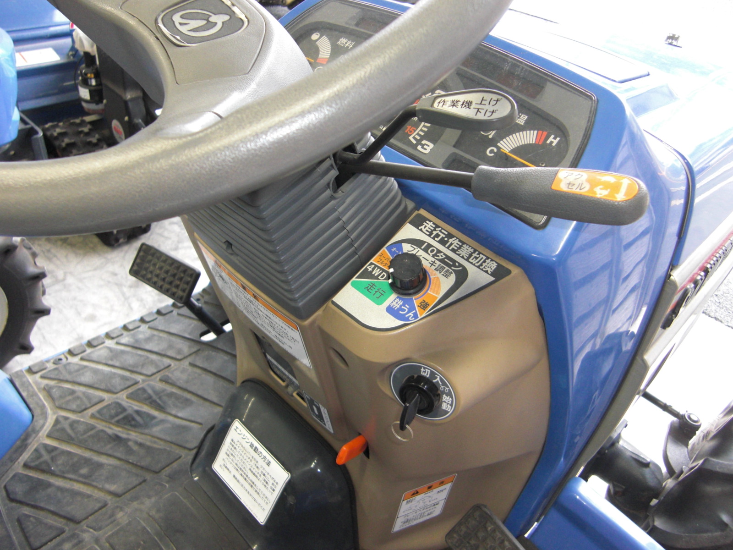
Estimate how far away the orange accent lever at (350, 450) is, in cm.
61.0
